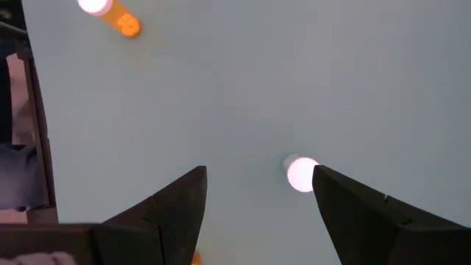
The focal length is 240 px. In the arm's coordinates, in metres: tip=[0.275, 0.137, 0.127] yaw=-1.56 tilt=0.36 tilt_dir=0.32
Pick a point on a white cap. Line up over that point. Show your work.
White cap: pixel (302, 174)
Going straight down, the gripper lands at: (262, 150)
Gap right in the picture ≈ 0.030 m
Gap up in the picture ≈ -0.013 m
Picture right, in the arm's axes = (cos(yaw), sin(yaw)) = (cos(-1.56), sin(-1.56)) = (0.011, -1.000)
Picture up, in the arm's axes = (-sin(yaw), cos(yaw)) = (1.000, 0.011)
Move = gap right · picture right + gap up · picture up = 0.030 · (0.011, -1.000) + (-0.013) · (1.000, 0.011) = (-0.013, -0.030) m
New position = tip + move = (0.275, 0.137) + (-0.013, -0.030) = (0.262, 0.107) m
Length of the move = √((-0.013)² + (-0.030)²) = 0.033 m
Lined up already (within 0.02 m)? 0.033 ≥ 0.02, so no
